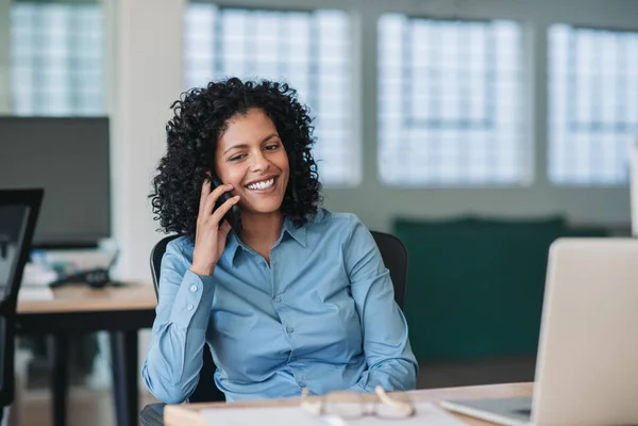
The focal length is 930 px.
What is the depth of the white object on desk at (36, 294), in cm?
296.5
